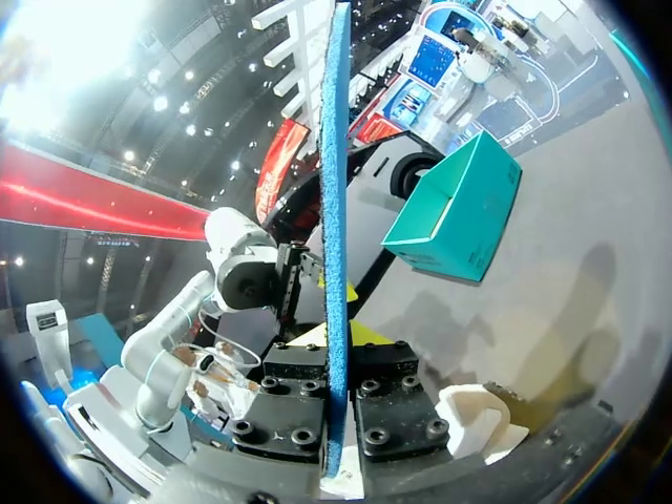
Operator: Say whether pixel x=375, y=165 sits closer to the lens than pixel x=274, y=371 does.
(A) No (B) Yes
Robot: A
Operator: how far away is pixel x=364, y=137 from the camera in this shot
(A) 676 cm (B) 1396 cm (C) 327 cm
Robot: A
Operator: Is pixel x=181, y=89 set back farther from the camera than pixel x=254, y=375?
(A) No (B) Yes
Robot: B
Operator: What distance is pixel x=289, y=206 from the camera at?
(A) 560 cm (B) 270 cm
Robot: B
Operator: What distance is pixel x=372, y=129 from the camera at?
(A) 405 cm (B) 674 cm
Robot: B
